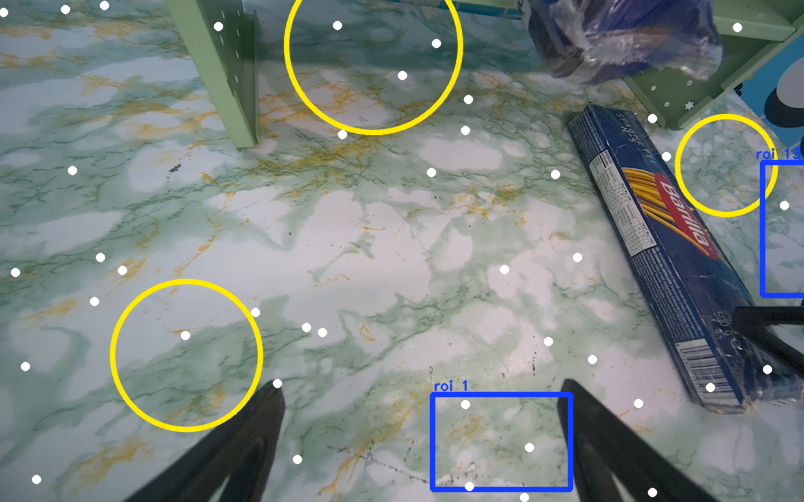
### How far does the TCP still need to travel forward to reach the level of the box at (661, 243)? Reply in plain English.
14 cm along the approach axis.

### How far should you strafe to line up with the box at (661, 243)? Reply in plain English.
Approximately 20 cm right.

